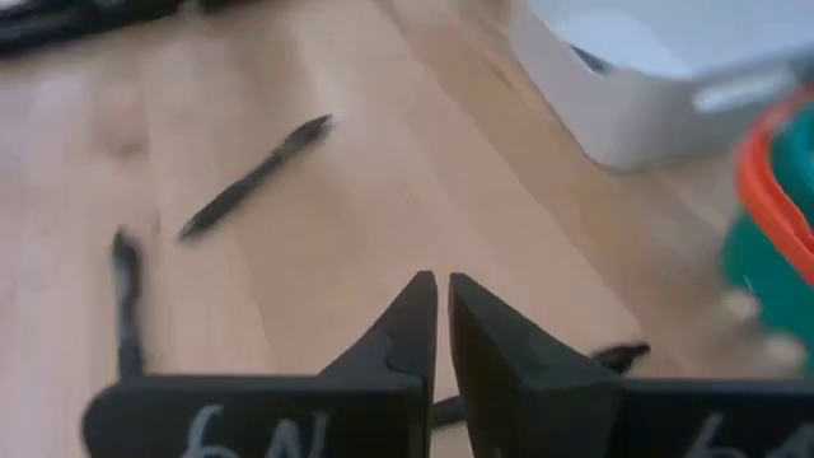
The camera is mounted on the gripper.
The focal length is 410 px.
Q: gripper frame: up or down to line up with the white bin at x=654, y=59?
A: It's up in the gripper's frame.
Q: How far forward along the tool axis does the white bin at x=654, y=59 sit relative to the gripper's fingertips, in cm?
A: 26.6 centimetres.
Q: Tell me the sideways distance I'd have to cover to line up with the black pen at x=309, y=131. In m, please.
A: 0.084 metres to the left or so.
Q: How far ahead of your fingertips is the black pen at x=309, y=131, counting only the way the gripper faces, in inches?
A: About 8.7 inches along the axis.
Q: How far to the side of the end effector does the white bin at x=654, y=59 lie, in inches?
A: Probably 7.5 inches to the right.
